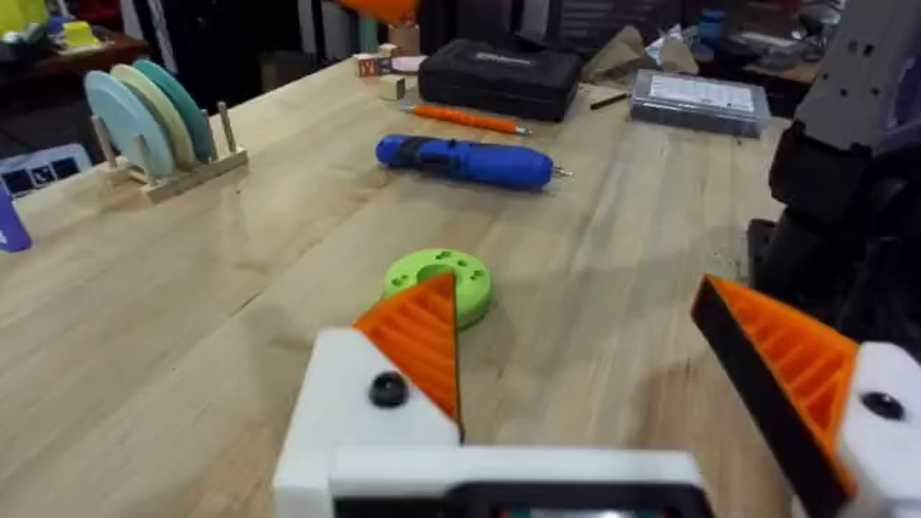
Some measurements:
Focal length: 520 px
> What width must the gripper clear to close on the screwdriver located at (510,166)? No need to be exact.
0.04 meters
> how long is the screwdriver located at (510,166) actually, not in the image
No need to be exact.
0.23 meters
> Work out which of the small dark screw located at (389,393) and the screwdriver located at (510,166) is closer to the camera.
the small dark screw
